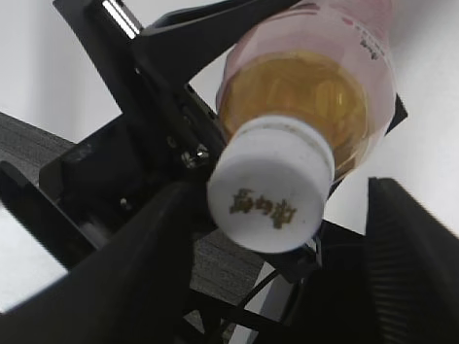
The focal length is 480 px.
- Please check if the fingers are aligned to the bottle at pixel <312, 83> within 1 centimeter.
- no
- left/right distance from the fingertips to the cap at pixel <265, 186>
Report lengths in cm.
- 0.3 centimeters to the left
- What's the approach-axis offset to the bottle at pixel <312, 83> from the fingertips (cm)?
- 2.2 centimeters
- For this image, determine the depth of the cap at pixel <265, 186>. Report lengths in cm.
- 10.5 centimeters
